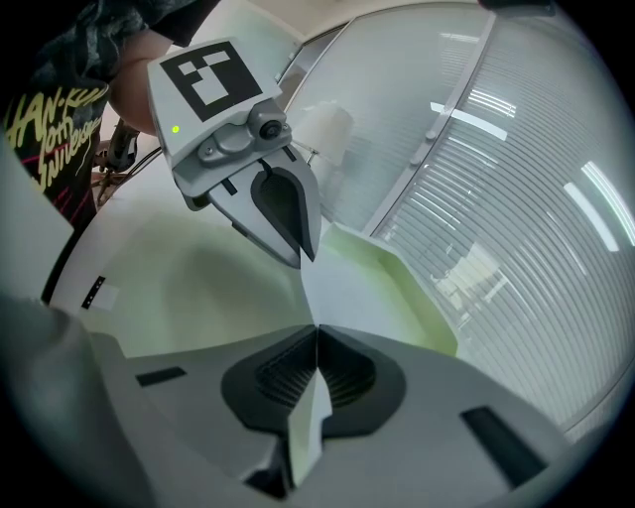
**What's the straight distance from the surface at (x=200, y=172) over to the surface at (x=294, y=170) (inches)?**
Roughly 2.9 in in a straight line.

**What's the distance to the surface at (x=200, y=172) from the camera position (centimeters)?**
Close to 8.0 cm.

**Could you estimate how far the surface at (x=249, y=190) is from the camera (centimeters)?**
10.0 cm.

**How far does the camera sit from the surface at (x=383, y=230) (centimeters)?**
The camera is 45.3 cm from the surface at (x=383, y=230).

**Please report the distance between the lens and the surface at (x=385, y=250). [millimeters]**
About 322 mm from the camera.

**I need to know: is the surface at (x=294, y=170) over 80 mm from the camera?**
yes

